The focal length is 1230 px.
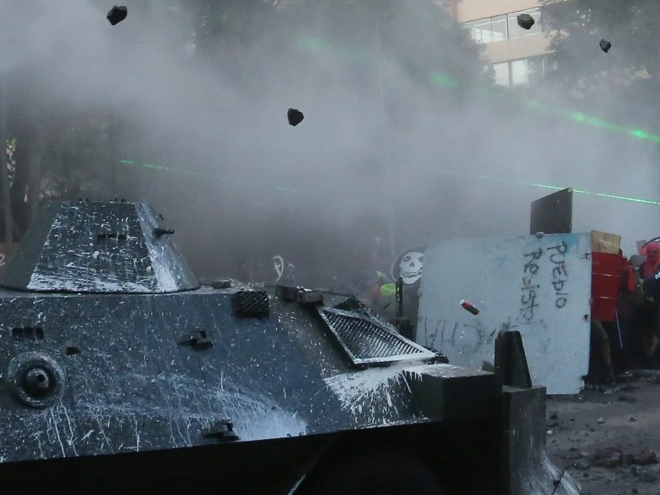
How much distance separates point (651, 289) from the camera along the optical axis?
16994 mm

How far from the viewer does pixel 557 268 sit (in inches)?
537

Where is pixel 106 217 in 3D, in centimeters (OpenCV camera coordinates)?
(-108, -14, 583)

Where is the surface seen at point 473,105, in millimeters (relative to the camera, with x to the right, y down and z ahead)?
(3779, -3886, 33995)

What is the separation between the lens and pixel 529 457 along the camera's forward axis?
654cm

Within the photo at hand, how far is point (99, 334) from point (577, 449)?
252 inches

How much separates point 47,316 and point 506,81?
4886 centimetres

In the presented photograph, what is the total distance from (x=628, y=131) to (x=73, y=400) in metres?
34.3

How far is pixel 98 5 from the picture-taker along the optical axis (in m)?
21.9

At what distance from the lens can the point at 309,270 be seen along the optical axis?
1164 inches

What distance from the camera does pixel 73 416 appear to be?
5004 millimetres

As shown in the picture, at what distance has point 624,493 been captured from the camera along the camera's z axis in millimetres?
9038

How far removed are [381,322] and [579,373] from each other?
7.89 m

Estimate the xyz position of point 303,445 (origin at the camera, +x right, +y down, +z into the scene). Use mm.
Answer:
(-137, 882, 5631)

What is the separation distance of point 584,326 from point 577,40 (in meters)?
25.3

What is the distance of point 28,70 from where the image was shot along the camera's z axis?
20.6 m

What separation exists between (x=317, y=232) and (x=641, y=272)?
12.5m

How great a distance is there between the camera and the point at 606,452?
1049cm
